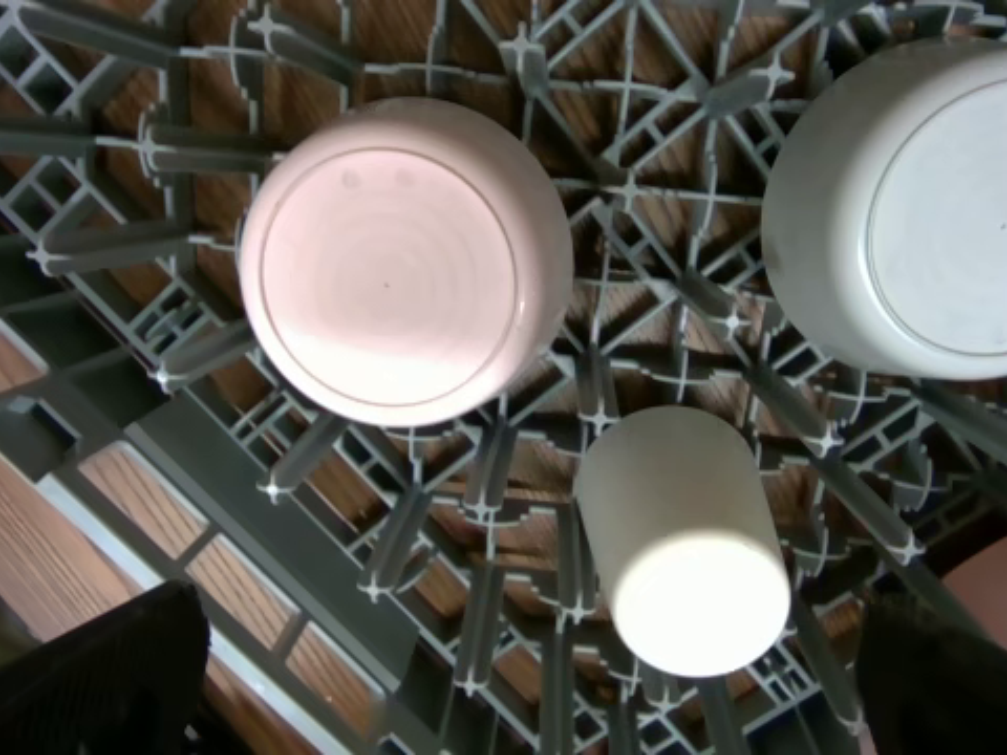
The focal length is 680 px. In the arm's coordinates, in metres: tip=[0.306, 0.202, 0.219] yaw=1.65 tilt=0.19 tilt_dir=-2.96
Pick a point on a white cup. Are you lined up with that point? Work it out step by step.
White cup: pixel (680, 527)
Going straight down, the gripper lands at: (541, 367)
Gap right in the image ≈ 0.044 m
Gap up in the image ≈ -0.043 m
Image right, in the arm's axes = (cos(yaw), sin(yaw)) = (cos(1.65), sin(1.65)) = (-0.079, 0.997)
Image up, in the arm's axes = (-sin(yaw), cos(yaw)) = (-0.997, -0.079)
Move = gap right × image right + gap up × image up = 0.044 × (-0.079, 0.997) + (-0.043) × (-0.997, -0.079) = (0.039, 0.047) m
New position = tip + move = (0.306, 0.202) + (0.039, 0.047) = (0.345, 0.249) m
Distance to move = √(0.039² + 0.047²) = 0.061 m
Lined up (within 0.02 m)? 0.061 ≥ 0.02, so no
